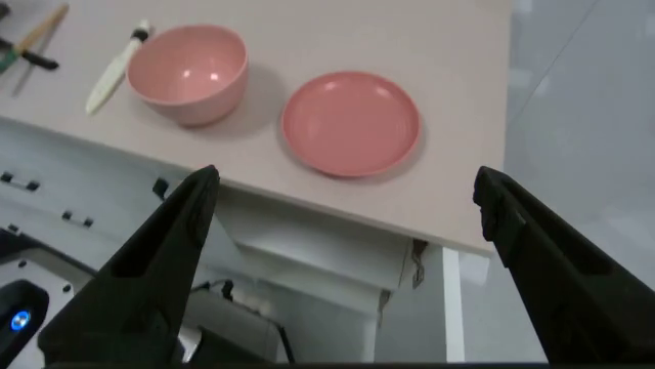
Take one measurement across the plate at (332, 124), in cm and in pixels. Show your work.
True span: about 17.2 cm
Endpoints: (280, 124), (421, 124)
Span in the image = 421 - 280 = 141 px
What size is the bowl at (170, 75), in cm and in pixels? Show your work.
True span: about 15.2 cm
Endpoints: (127, 75), (247, 75)
Span in the image = 247 - 127 = 120 px
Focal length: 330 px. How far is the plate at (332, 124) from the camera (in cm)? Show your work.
Distance from the camera = focal length * true span / span in the image = 330 * 17.2 / 141 = 40.3 cm
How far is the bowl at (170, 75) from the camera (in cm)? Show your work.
Distance from the camera = focal length * true span / span in the image = 330 * 15.2 / 120 = 41.8 cm
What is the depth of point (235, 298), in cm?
109.5
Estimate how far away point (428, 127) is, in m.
0.424
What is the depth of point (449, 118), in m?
0.430
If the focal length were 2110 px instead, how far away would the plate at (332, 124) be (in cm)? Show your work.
Distance from the camera = focal length * true span / span in the image = 2110 * 17.2 / 141 = 257.4 cm
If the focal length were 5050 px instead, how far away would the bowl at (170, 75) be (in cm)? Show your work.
Distance from the camera = focal length * true span / span in the image = 5050 * 15.2 / 120 = 639.7 cm
